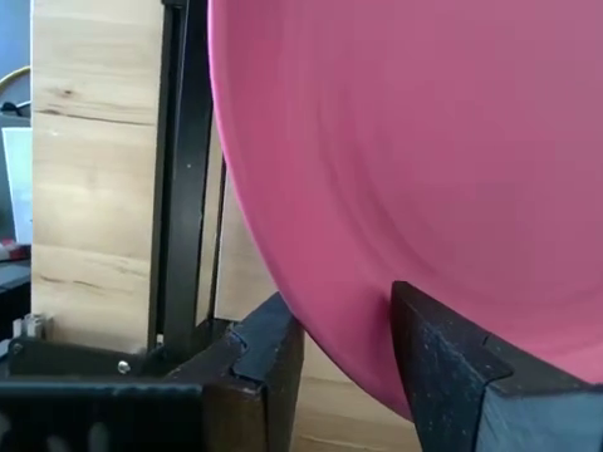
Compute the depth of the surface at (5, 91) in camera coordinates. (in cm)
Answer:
Maybe 119 centimetres.
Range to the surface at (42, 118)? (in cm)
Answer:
Its depth is about 33 centimetres.
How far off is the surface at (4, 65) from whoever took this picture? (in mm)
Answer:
About 1187 millimetres.
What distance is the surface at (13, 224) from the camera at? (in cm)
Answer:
108 centimetres.
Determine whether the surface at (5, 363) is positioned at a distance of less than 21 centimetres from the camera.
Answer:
no
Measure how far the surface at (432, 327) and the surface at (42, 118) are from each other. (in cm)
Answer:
Roughly 35 centimetres.
